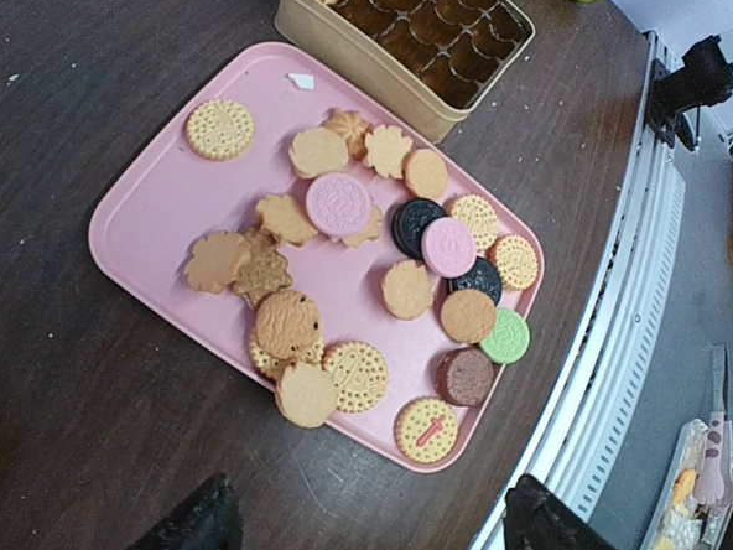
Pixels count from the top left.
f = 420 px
Looking at the pink tray located at column 149, row 222 and point column 695, row 269, the one further back is point column 695, row 269.
Looking through the camera, point column 42, row 513 is about 7.5 in away.
In the depth comparison of point column 285, row 404 and point column 474, row 1, the closer one is point column 285, row 404.
From the viewpoint of this photo, point column 276, row 110 is 11.5 in away.
